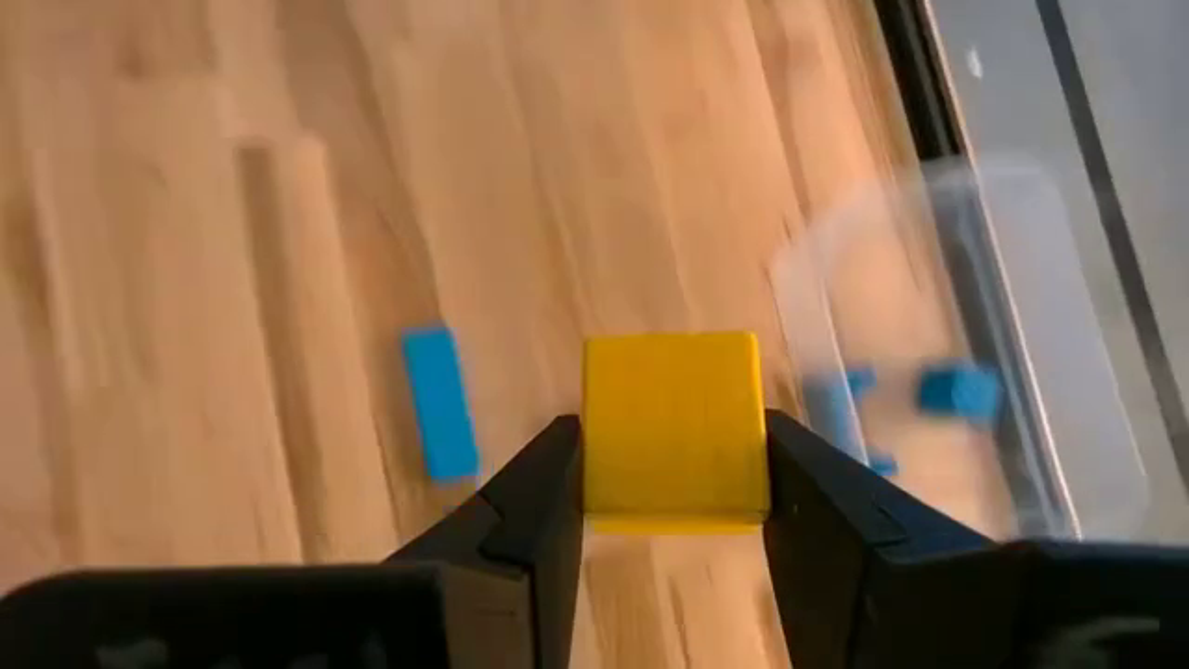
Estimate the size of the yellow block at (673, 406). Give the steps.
Actual span ≈ 3.2 cm
Endpoints: (672, 332), (677, 533)
Span in pixels = sqrt((677 - 672)^2 + (533 - 332)^2) = 201 px
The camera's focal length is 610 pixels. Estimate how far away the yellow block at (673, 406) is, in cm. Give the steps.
Distance from the camera = focal length * actual span / span in pixels = 610 * 3.2 / 201 = 9.7 cm
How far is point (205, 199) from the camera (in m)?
0.30
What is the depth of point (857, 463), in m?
0.08
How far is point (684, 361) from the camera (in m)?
0.10
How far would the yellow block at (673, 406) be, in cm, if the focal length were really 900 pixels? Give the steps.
Distance from the camera = focal length * actual span / span in pixels = 900 * 3.2 / 201 = 14.3 cm
